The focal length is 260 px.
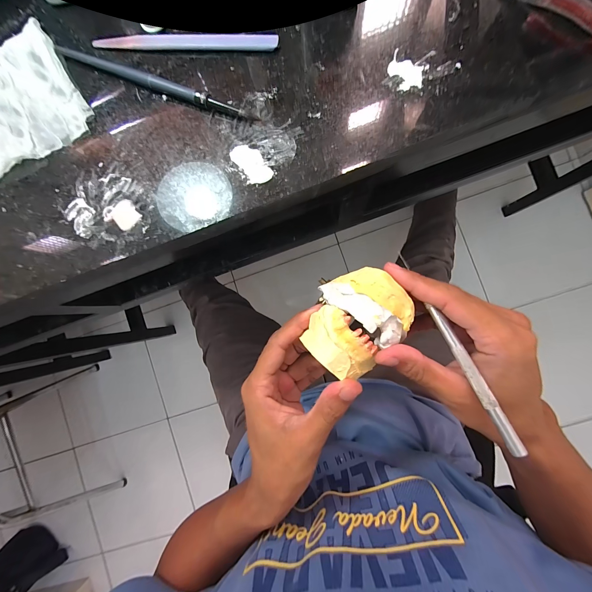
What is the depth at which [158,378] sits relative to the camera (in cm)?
100.9

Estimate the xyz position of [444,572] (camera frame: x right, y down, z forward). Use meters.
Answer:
(0.099, 0.184, 0.174)

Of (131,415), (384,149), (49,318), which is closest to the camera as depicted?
(384,149)

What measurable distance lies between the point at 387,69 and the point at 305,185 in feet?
0.308

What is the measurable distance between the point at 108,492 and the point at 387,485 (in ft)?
3.950

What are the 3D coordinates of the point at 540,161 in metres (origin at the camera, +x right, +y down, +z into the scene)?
(0.657, -0.362, 0.702)

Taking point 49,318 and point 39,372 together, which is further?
point 39,372

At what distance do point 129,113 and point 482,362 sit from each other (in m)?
0.300

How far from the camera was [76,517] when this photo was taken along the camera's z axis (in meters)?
0.971

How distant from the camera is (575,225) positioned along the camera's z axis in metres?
0.878

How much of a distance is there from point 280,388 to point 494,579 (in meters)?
0.183

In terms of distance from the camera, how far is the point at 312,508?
0.819ft

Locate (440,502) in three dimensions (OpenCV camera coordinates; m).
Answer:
(0.122, 0.174, 0.221)

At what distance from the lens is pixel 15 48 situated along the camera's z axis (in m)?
0.203

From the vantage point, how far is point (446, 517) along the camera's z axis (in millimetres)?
210

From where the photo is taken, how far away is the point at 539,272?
1.014m

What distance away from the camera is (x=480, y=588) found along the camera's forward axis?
164 millimetres

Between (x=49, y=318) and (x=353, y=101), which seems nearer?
(x=353, y=101)

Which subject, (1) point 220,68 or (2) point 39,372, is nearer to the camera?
(1) point 220,68

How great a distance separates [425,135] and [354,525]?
0.303 metres

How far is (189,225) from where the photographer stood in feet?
0.611

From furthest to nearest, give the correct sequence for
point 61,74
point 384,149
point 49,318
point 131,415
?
point 131,415, point 49,318, point 61,74, point 384,149

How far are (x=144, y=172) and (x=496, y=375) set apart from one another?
273 mm
